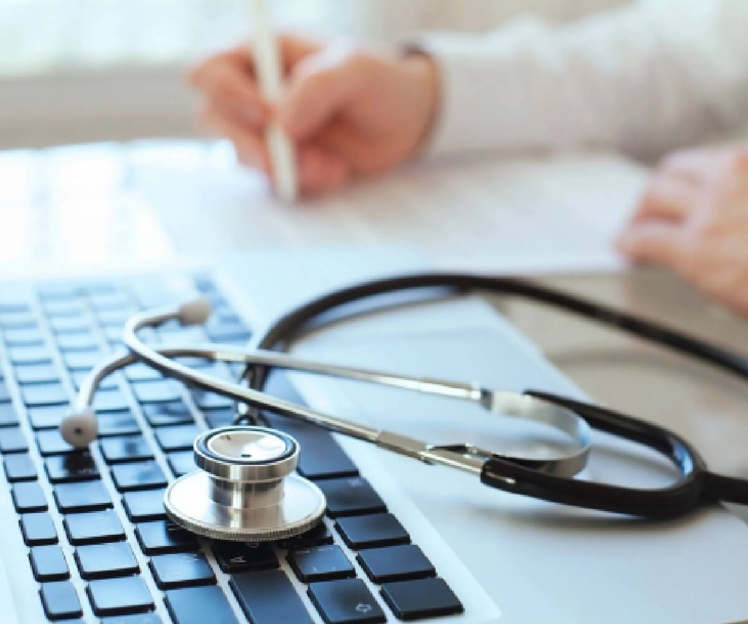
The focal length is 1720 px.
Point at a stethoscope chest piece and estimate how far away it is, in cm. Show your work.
Pixel: (244, 488)
Opposite edges: (169, 486), (324, 495)
Size in pixels = sqrt((324 - 169)^2 + (495 - 486)^2) = 155 px
Physical size ≈ 4.5 cm
Depth = focal length * physical size / size in pixels = 1720 * 4.5 / 155 = 49.9 cm
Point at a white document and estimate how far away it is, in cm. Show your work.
Pixel: (407, 209)
Opposite edges: (145, 198), (628, 216)
Size in pixels = sqrt((628 - 145)^2 + (216 - 198)^2) = 483 px
Physical size ≈ 23.8 cm
Depth = focal length * physical size / size in pixels = 1720 * 23.8 / 483 = 84.8 cm
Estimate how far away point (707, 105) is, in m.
1.014
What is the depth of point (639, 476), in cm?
55.0
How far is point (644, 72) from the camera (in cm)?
99.5
